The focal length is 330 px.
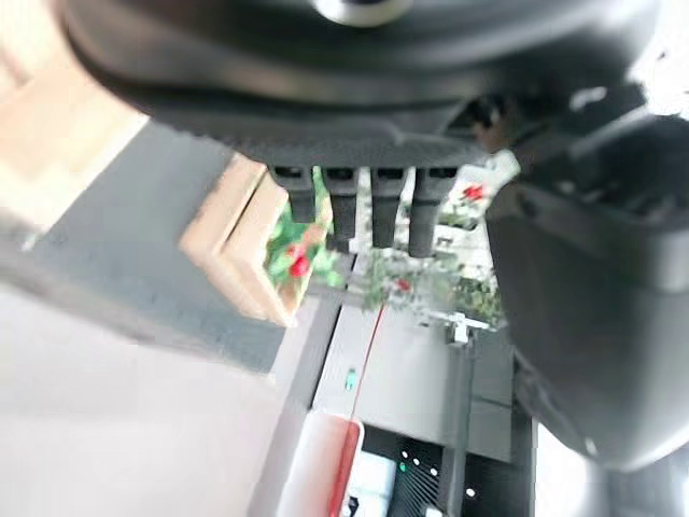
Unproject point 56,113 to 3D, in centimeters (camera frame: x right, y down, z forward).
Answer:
(-24.2, -12.4, 25.7)

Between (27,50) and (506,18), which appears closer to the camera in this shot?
(506,18)

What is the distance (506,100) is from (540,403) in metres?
0.06

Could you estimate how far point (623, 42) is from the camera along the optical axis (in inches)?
1.90

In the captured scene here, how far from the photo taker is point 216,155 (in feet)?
2.04

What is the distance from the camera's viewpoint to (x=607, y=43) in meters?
0.05

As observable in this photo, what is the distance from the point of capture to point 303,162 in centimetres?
8.7

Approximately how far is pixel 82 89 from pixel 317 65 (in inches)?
13.58

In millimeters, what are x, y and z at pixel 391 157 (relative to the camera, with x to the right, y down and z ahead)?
(8, -28, 81)

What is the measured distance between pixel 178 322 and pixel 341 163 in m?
0.61

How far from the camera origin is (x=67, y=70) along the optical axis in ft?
0.94

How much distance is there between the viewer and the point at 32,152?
233 mm

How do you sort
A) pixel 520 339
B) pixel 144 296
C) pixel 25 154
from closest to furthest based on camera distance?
pixel 520 339 → pixel 25 154 → pixel 144 296

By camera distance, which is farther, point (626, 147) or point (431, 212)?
point (431, 212)

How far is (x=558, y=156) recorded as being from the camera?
0.194 feet

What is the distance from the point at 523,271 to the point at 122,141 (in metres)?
0.30

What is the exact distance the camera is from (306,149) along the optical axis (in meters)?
0.08

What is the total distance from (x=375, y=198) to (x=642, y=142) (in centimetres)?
8.1

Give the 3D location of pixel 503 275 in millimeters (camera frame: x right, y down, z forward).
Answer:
(31, 1, 70)

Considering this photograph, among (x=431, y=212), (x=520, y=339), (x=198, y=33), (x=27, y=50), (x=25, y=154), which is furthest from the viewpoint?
(x=27, y=50)

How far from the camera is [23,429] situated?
0.78 m

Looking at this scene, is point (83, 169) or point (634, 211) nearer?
point (634, 211)

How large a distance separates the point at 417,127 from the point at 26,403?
1.15m
